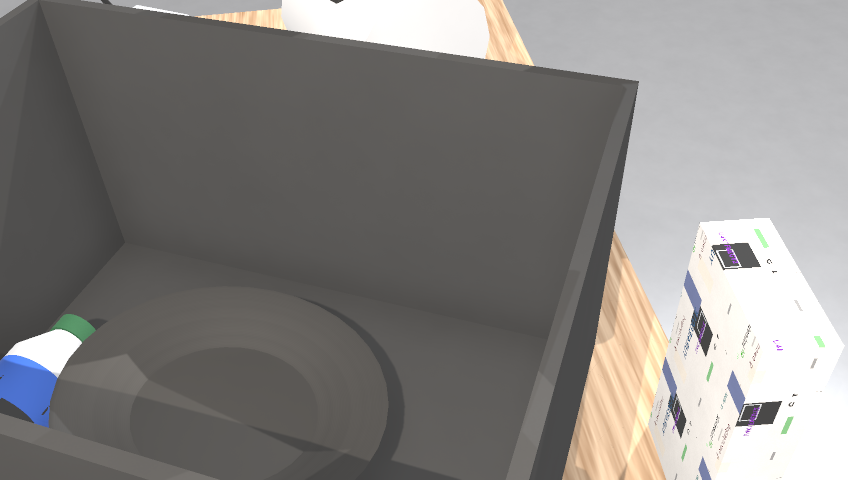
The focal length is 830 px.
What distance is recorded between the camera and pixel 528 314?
0.596 m

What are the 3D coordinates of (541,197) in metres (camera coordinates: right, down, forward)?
(0.074, -0.027, 0.524)

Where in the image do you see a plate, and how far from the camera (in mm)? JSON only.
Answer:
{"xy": [228, 387], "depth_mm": 541}

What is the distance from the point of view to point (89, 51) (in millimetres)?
569

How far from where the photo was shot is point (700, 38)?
84.69 inches

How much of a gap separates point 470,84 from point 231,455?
0.860 ft

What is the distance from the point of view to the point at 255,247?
25.47 inches

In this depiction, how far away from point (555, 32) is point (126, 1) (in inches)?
48.29

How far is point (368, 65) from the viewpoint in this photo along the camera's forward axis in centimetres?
50.1

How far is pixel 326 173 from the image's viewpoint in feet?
1.873

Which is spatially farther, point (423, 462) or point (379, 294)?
point (379, 294)

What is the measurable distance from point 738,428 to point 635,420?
151 millimetres

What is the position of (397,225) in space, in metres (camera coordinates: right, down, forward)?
(-0.018, -0.010, 0.581)

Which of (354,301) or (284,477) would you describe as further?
(354,301)

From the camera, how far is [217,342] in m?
0.569

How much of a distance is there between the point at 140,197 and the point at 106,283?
75mm

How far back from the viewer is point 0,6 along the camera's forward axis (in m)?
2.393

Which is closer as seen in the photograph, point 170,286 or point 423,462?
point 423,462
